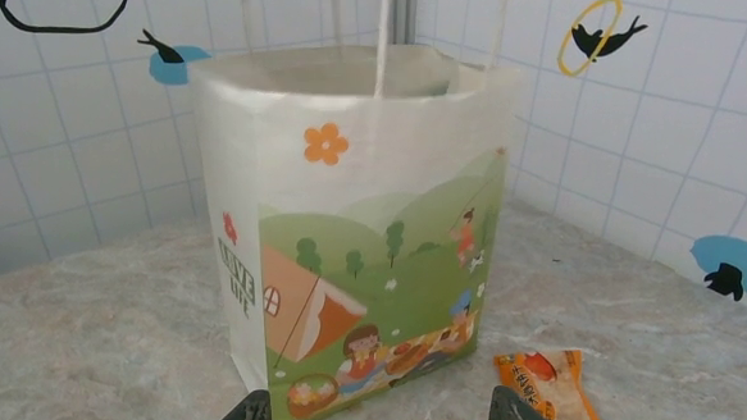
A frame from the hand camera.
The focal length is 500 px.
Say someone nudges the small orange packet @ (547, 379) straight away from the middle of the picture. Would it slide left or right? Answer in JSON. -> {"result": "right"}
If the image were rotated by two quarter turns, would the small orange packet @ (547, 379) sit on the left or right? Answer in JSON. -> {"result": "left"}
